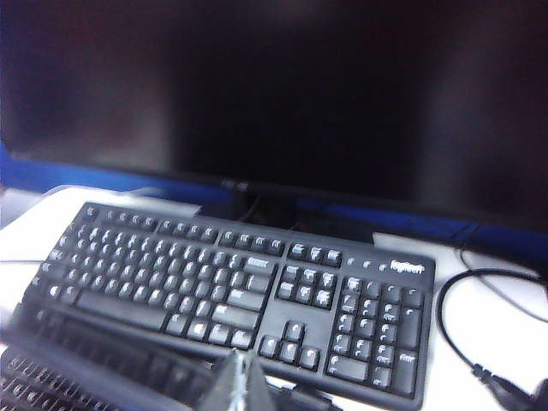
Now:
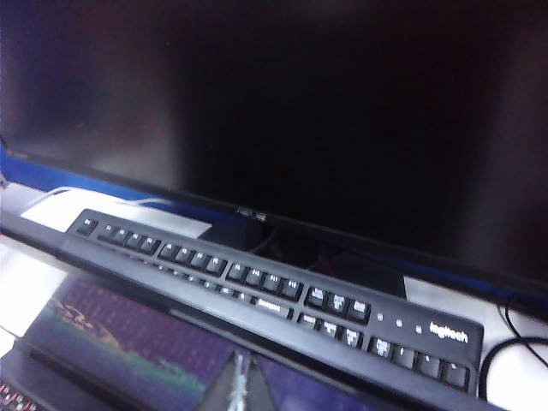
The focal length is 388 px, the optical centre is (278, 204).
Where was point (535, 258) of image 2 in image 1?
[459, 192]
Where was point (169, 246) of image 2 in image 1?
[165, 224]
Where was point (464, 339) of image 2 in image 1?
[419, 271]
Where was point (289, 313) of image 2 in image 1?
[274, 268]
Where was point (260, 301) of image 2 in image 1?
[249, 261]
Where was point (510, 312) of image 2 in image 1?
[464, 252]
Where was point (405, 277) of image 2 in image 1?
[375, 232]
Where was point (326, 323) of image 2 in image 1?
[306, 271]
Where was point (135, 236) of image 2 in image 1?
[135, 220]
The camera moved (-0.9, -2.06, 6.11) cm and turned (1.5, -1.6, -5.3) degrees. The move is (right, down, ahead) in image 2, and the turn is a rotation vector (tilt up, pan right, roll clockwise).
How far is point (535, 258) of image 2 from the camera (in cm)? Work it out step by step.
Match in image 1: (459, 192)
Lens distortion: small
Corrected for the turn = (459, 192) rotated by (-1.5, 1.6, 5.3) degrees = (472, 220)
Shift in x = 472 - 535 = -63 px
Pixels from centre = 472 - 278 = 194 px
Depth = (focal length × move right - pixels from centre × move ahead) / shift = (388 × (-0.9) - 194 × 6.11) / (-63) = (-349.2 - 1185.34) / (-63) = -1534.54 / (-63) = 24.4 cm
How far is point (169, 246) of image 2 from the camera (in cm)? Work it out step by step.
Match in image 1: (165, 224)
Lens distortion: small
Corrected for the turn = (165, 224) rotated by (-1.5, 1.6, 5.3) degrees = (175, 224)
Shift in y = 224 - 246 = -22 px
Pixels from centre = 224 - 204 = 20 px
Depth = (focal length × move down - pixels from centre × move ahead) / shift = (388 × (-2.06) - 20 × 6.11) / (-22) = (-799.28 - 122.2) / (-22) = -921.48 / (-22) = 41.9 cm
